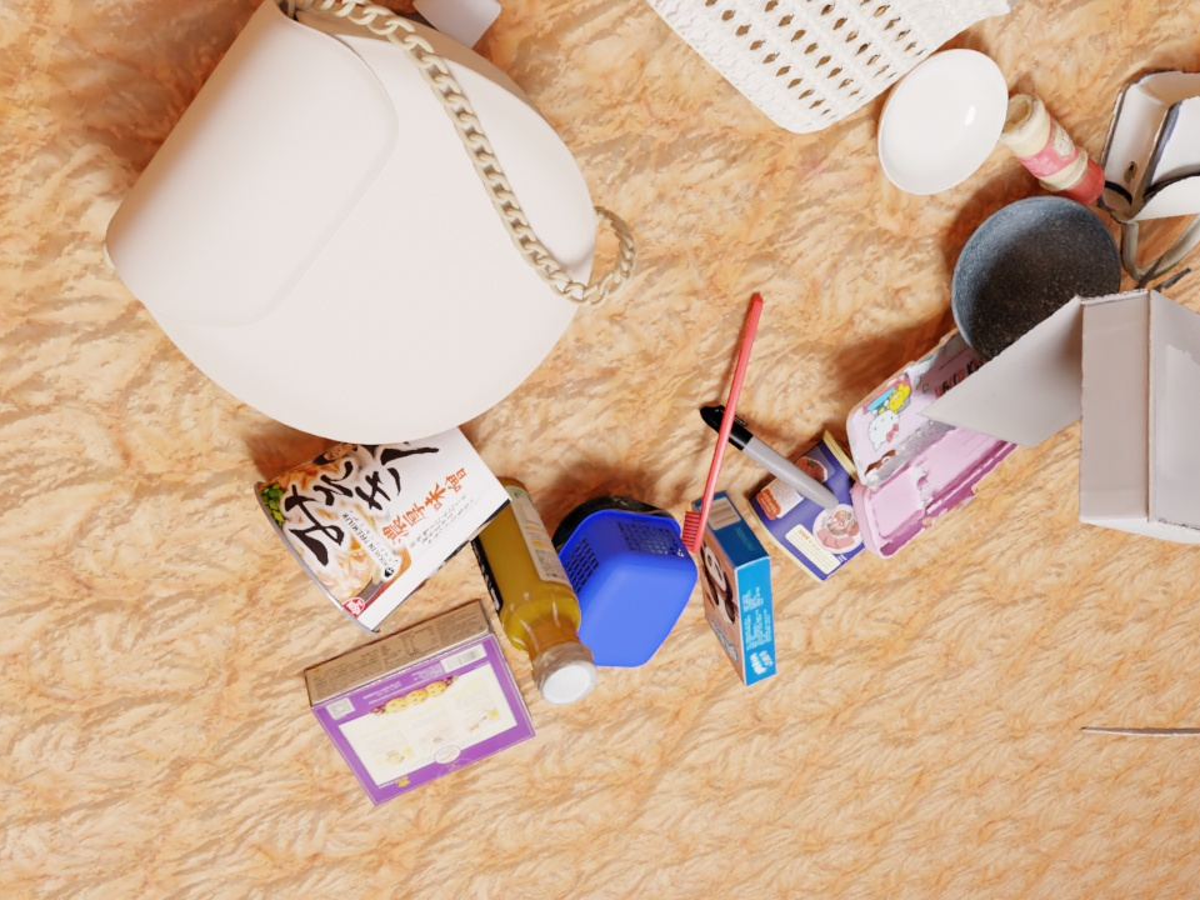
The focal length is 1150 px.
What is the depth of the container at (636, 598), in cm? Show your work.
Edges: (627, 511), (627, 668)
Real span ≈ 11.6 cm
Span in the image = 668 - 511 = 157 px
Depth = focal length × real span / span in the image = 1150 × 11.6 / 157 = 85.0 cm
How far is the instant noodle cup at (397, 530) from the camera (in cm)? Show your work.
Edges: (306, 572), (465, 436)
Real span ≈ 13.7 cm
Span in the image = √((465 - 306)² + (572 - 436)²) = 209 px
Depth = focal length × real span / span in the image = 1150 × 13.7 / 209 = 75.4 cm
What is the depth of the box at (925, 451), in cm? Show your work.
Edges: (870, 551), (1014, 444)
Real span ≈ 14.8 cm
Span in the image = √((1014 - 870)² + (551 - 444)²) = 179 px
Depth = focal length × real span / span in the image = 1150 × 14.8 / 179 = 95.1 cm
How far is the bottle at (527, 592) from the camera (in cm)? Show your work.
Edges: (502, 481), (592, 690)
Real span ≈ 15.7 cm
Span in the image = √((592 - 502)² + (690 - 481)²) = 228 px
Depth = focal length × real span / span in the image = 1150 × 15.7 / 228 = 79.2 cm
